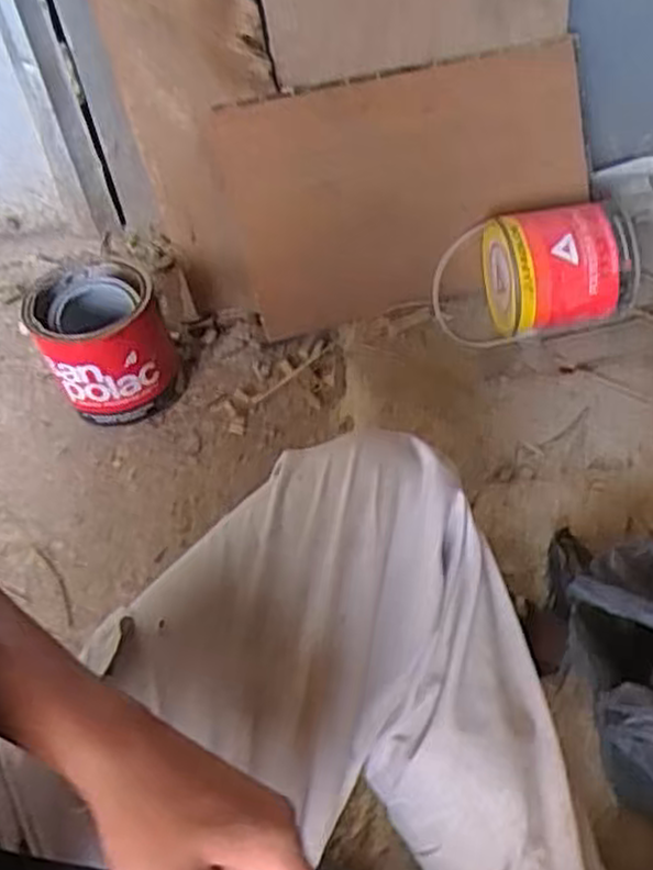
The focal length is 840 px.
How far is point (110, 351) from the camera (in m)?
0.977
